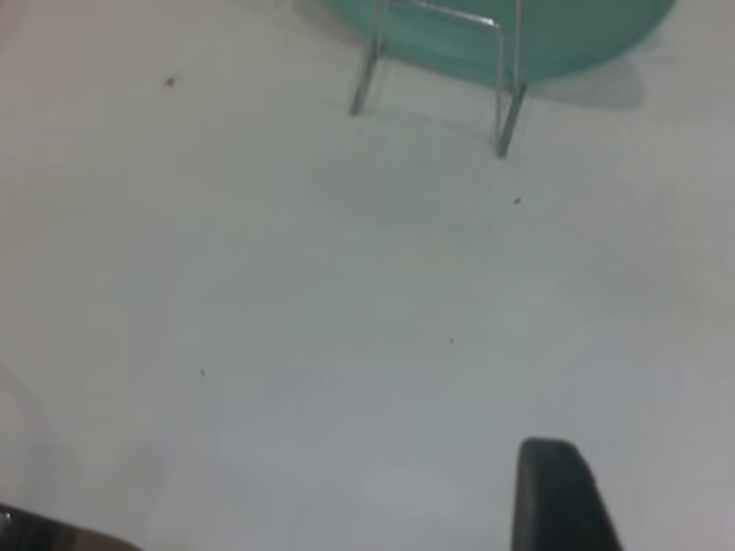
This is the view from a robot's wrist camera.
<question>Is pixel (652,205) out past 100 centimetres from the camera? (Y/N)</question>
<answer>N</answer>
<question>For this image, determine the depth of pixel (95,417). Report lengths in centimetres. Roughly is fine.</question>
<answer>42 centimetres</answer>
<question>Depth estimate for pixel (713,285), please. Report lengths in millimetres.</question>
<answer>436 millimetres</answer>
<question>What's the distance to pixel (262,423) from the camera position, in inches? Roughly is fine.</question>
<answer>16 inches</answer>
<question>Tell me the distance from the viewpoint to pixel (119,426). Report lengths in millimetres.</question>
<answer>419 millimetres</answer>
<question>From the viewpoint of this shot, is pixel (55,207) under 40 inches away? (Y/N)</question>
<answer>Y</answer>
